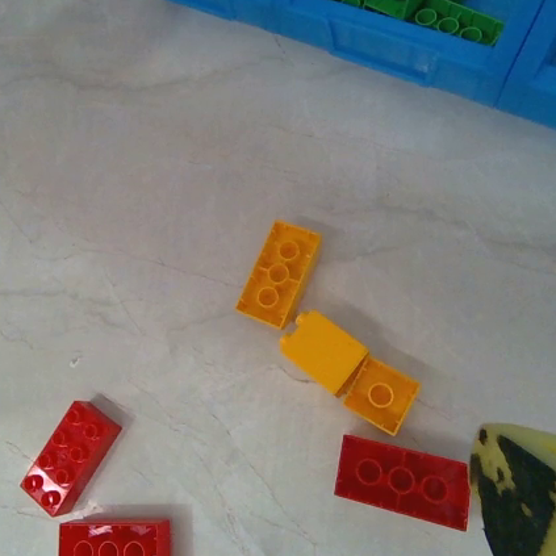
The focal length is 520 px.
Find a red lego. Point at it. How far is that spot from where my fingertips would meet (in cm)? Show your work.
Where the fingertips would meet: at (213, 452), depth ≈ 9.3 cm
Red lego: at (419, 485), depth ≈ 26.2 cm
Forward = object depth - fingertip depth = 26.2 - 9.3 = 16.9 cm
Right of the fingertips ≈ 10.8 cm
Down from the fingertips ≈ 8.2 cm
Distance = √(forward² + right² + down²) = √(16.9² + 10.8² + 8.2²) = 21.7 cm
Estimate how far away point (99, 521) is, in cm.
30.4
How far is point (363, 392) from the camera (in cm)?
28.5
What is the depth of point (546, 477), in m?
0.073
